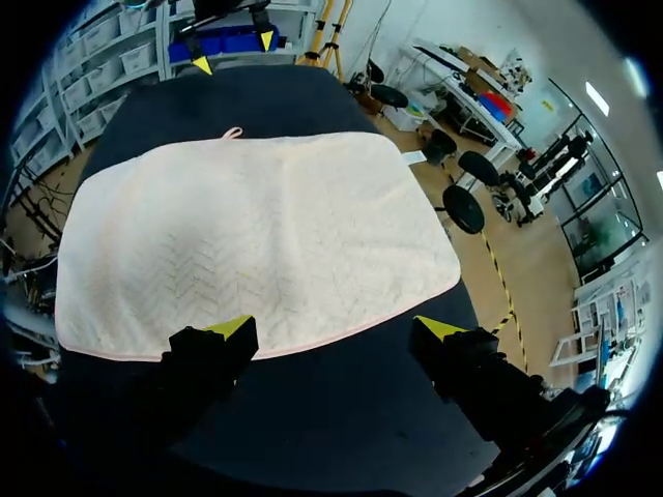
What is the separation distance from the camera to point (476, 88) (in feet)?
5.41

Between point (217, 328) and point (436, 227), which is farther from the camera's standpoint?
point (436, 227)

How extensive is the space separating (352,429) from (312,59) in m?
1.90

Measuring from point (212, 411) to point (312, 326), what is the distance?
0.520ft

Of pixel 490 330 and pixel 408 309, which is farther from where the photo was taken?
pixel 490 330

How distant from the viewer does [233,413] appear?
16.4 centimetres

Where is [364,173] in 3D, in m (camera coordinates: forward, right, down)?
(0.351, 0.046, -0.123)

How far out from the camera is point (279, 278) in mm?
242

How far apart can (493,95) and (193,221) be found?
2.09 meters

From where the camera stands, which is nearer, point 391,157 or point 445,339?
point 445,339

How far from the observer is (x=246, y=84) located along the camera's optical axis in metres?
0.40

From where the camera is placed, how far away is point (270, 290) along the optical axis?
23.3cm

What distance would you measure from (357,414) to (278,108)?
0.54 m

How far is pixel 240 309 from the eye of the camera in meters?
0.22

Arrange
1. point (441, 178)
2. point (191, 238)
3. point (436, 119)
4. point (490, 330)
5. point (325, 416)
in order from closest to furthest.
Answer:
1. point (325, 416)
2. point (191, 238)
3. point (490, 330)
4. point (441, 178)
5. point (436, 119)

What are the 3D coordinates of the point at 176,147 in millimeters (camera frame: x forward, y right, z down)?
(277, -280, -174)

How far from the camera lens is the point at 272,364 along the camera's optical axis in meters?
0.20

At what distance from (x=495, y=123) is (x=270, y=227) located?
1730 mm

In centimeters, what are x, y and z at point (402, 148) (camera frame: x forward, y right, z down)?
(165.4, 55.4, -82.7)

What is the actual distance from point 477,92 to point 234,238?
2871 mm

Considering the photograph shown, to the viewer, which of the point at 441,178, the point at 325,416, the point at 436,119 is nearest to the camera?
the point at 325,416

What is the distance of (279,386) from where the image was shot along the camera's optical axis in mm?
192

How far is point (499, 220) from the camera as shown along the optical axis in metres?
1.73
